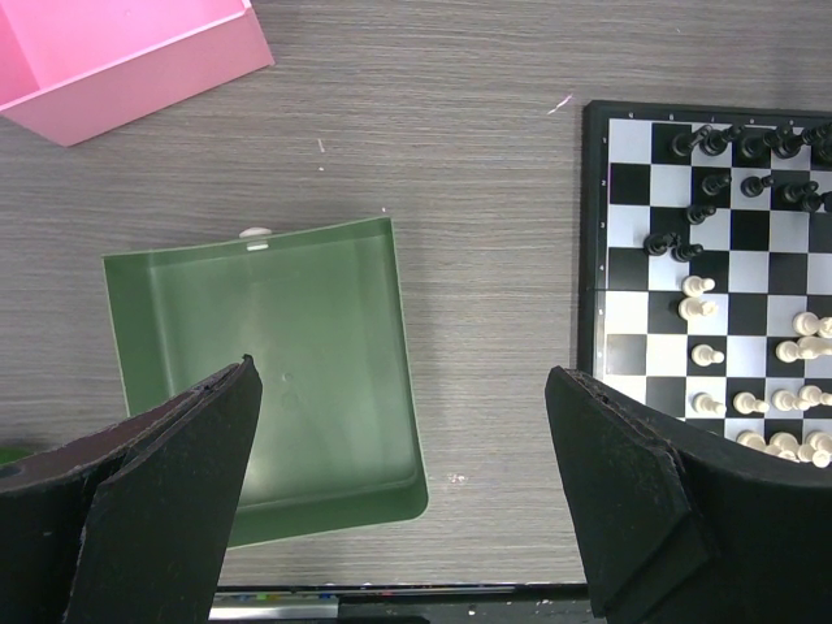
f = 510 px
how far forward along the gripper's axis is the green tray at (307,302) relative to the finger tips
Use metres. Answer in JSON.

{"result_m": 0.171}

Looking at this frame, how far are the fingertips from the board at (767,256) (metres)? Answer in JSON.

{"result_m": 0.364}

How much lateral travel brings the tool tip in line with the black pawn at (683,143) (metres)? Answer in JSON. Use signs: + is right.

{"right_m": 0.202}

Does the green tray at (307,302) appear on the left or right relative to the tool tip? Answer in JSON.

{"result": "left"}

